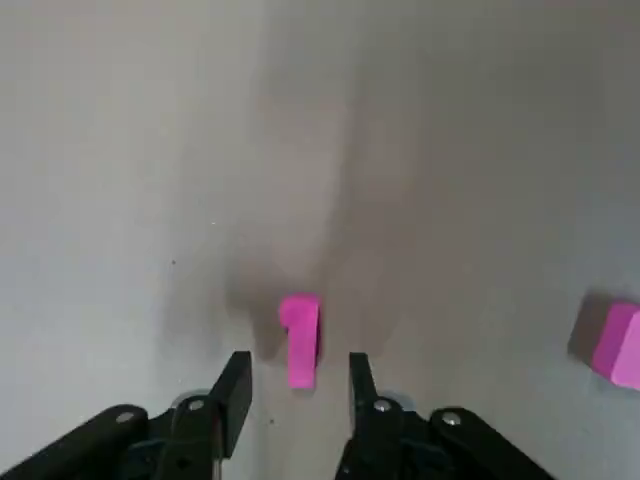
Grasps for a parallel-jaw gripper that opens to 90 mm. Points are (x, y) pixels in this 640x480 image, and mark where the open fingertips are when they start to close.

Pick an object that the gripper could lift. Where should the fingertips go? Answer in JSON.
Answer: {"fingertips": [[255, 335], [343, 339]]}

